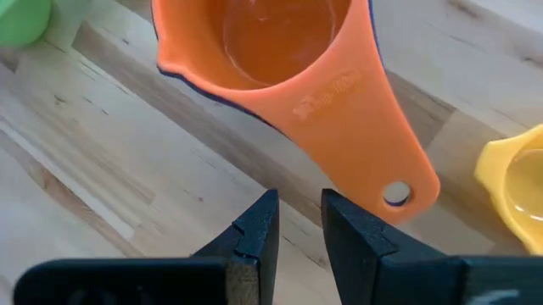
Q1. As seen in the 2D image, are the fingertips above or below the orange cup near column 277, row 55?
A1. Below.

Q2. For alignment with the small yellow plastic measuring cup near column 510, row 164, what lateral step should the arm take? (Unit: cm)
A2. 8.6 cm right.

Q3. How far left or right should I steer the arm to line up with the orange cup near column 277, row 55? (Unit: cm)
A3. 1.0 cm left.

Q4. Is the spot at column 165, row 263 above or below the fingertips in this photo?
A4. Below.

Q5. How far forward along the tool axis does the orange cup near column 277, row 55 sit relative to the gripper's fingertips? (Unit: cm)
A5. 6.1 cm.

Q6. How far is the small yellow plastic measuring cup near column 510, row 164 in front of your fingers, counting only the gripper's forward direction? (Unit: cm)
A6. 0.8 cm.

